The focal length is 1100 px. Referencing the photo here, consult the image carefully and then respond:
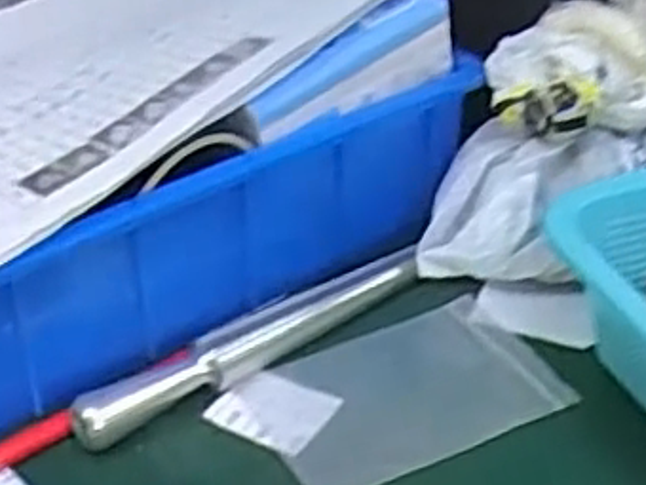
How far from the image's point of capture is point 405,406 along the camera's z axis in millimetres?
462

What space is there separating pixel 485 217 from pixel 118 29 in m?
0.21

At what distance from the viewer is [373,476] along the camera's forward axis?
0.43 m

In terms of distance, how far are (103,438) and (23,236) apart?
0.288 ft

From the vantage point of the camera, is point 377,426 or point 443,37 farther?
point 443,37

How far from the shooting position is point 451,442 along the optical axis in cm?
44.1

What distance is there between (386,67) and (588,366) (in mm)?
159

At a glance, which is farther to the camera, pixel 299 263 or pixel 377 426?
pixel 299 263

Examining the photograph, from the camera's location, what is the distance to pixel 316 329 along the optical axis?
49.0 centimetres

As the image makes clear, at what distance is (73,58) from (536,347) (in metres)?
0.26

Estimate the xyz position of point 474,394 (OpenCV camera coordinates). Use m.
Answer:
(0.062, 0.063, 0.462)

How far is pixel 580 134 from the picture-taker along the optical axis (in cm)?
49.7

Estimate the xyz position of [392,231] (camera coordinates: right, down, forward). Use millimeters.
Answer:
(33, -6, 529)

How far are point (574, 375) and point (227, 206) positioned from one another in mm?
165

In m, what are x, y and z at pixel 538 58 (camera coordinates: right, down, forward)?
(0.100, -0.086, 0.516)

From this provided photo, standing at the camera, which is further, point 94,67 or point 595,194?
point 94,67

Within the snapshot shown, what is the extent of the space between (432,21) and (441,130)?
0.05 meters

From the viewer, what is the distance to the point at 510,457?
1.421ft

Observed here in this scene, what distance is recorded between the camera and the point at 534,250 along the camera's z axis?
497 millimetres

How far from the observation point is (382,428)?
0.45 m

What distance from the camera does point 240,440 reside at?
0.45 m
